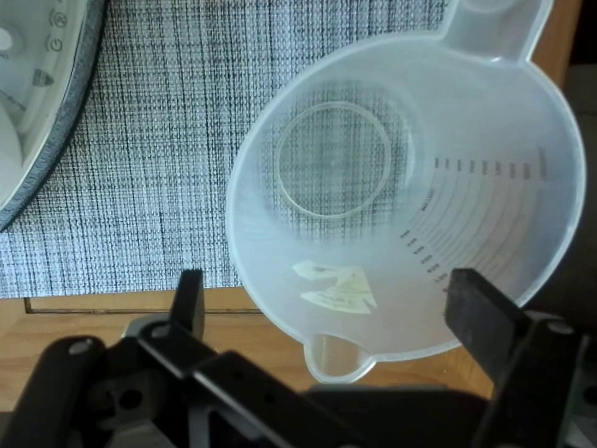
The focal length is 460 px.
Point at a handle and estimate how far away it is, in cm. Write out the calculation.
Location: (491, 27)
Endpoints: (443, 30), (541, 30)
Apparent size = 541 - 443 = 98 px
Physical size ≈ 3.4 cm
Distance = focal length * physical size / apparent size = 460 * 3.4 / 98 = 16.0 cm
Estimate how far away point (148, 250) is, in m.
0.298
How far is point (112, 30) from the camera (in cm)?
25.8
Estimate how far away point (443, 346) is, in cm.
18.8
